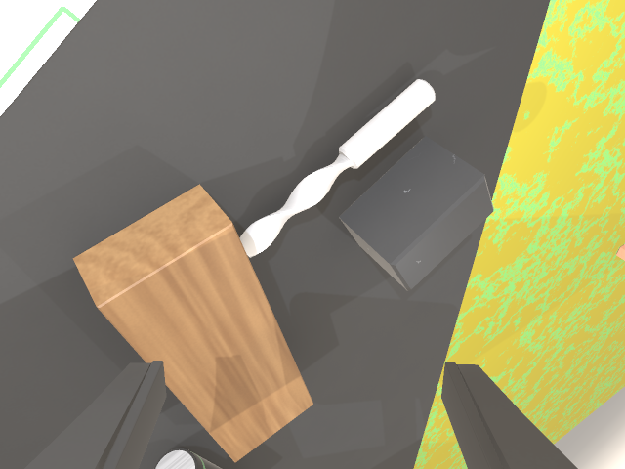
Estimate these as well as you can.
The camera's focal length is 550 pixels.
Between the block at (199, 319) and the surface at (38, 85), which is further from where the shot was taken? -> block at (199, 319)
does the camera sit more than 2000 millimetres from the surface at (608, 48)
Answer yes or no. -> no
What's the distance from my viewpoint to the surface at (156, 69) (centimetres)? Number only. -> 13.2
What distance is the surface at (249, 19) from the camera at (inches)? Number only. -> 5.4
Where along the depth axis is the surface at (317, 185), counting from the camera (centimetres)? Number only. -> 17.9
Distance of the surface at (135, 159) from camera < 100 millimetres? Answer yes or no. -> no
